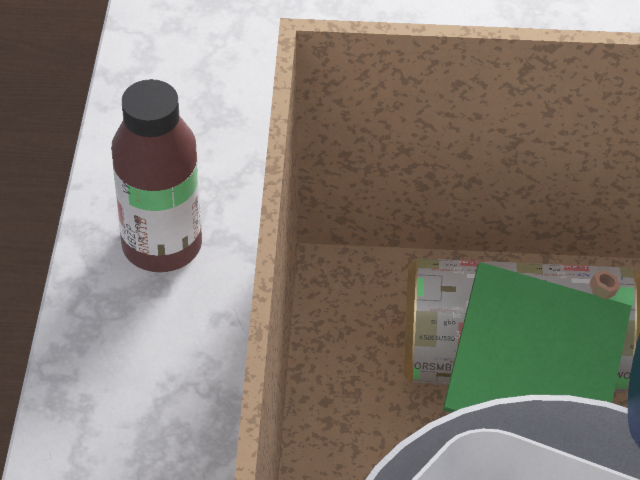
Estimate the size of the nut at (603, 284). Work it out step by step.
Actual size ≈ 1.4 cm
Opposite edges: (592, 278), (617, 291)
Size in pixels = √((617 − 592)² + (291 − 278)²) = 28 px
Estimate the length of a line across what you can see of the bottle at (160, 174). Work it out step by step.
Actual size ≈ 4.5 cm
Opposite edges: (114, 179), (197, 171)
Size in pixels = √((197 − 114)² + (179 − 171)²) = 83 px
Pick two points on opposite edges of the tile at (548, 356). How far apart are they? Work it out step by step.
Actual size ≈ 8.2 cm
Opposite edges: (460, 336), (617, 373)
Size in pixels = √((617 − 460)² + (373 − 336)²) = 161 px
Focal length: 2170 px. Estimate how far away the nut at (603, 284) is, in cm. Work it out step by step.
Depth = focal length × actual size ÷ size in pixels = 2170 × 1.4 ÷ 28 = 108.5 cm
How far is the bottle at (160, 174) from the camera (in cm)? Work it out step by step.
Depth = focal length × actual size ÷ size in pixels = 2170 × 4.5 ÷ 83 = 117.7 cm
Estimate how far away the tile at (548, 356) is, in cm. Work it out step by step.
Depth = focal length × actual size ÷ size in pixels = 2170 × 8.2 ÷ 161 = 110.5 cm
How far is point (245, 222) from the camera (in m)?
1.240
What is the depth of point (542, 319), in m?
1.099
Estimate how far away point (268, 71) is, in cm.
131.8
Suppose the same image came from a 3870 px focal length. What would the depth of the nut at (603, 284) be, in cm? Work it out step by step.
Depth = focal length × actual size ÷ size in pixels = 3870 × 1.4 ÷ 28 = 193.5 cm
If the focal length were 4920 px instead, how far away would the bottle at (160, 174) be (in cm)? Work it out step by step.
Depth = focal length × actual size ÷ size in pixels = 4920 × 4.5 ÷ 83 = 266.7 cm
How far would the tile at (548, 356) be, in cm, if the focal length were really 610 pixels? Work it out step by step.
Depth = focal length × actual size ÷ size in pixels = 610 × 8.2 ÷ 161 = 31.1 cm
